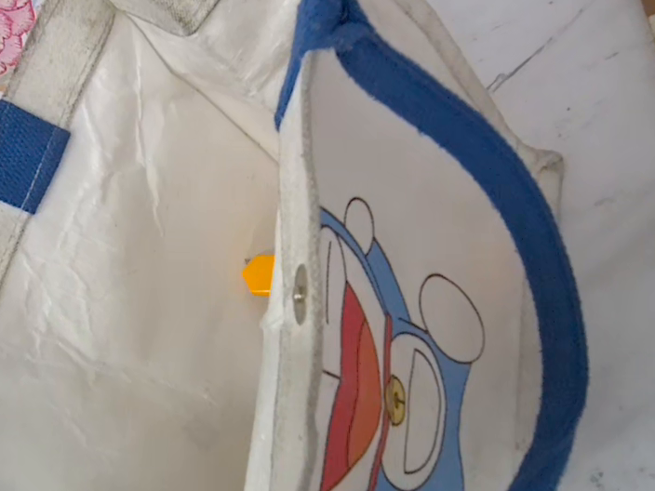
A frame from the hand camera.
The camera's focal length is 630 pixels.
The surface at (102, 264) closer than 700 millimetres to the lens? yep
Quick one: depth of the surface at (71, 46)? Roughly is fine. Say it as you would aloud. two hundred sixty-three millimetres
Give me the direct distance from the surface at (157, 86) to the surface at (201, 314). Roughly is fine. Say it as you would aloud. one hundred nineteen millimetres
Looking at this photo, is the surface at (201, 314) or the surface at (157, 86) farther from where the picture was taken? the surface at (201, 314)
Give me the range from the camera to the surface at (161, 214). Roughly is fine. Say it as you would aloud. three hundred fourteen millimetres
Camera distance of the surface at (265, 9)? Roughly is fine. Say it as you would aloud. two hundred fifty-three millimetres
How far is the surface at (398, 399) from where the picture was taken? Roughly is fine. Say it as you would aloud. two hundred seventy-eight millimetres
